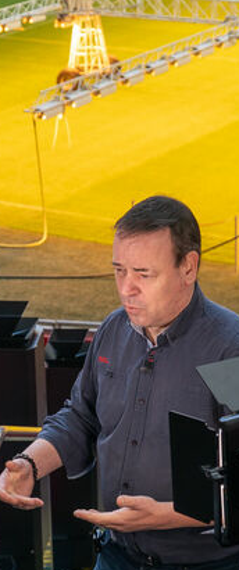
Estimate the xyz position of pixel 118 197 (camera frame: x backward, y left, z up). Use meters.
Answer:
(-24.68, 0.01, 1.64)

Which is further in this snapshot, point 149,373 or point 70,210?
point 70,210

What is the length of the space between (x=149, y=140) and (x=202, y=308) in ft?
82.3

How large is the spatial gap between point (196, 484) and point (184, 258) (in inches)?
25.7

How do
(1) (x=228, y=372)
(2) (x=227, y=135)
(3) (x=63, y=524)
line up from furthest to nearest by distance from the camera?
(2) (x=227, y=135) → (3) (x=63, y=524) → (1) (x=228, y=372)

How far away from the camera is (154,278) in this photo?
3.64m

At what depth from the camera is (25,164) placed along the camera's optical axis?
27.1 metres

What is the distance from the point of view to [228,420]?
3171mm

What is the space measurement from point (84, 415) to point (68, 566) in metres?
2.87

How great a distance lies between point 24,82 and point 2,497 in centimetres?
3067

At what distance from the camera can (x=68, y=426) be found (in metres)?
3.96

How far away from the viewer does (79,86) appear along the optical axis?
26381mm

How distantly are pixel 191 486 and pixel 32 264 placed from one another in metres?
18.2

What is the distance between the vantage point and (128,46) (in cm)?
3690

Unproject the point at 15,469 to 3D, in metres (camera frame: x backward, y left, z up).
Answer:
(-3.75, 0.30, -0.53)

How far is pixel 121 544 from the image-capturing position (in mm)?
3785

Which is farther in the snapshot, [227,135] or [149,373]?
[227,135]

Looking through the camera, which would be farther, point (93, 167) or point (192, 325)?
point (93, 167)

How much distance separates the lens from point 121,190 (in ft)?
82.2

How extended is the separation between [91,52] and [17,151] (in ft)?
16.5

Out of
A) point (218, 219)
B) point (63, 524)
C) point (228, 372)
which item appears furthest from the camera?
point (218, 219)

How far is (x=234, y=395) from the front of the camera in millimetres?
3272

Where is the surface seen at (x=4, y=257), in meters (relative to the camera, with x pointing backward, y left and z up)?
(-21.92, 1.91, 0.46)
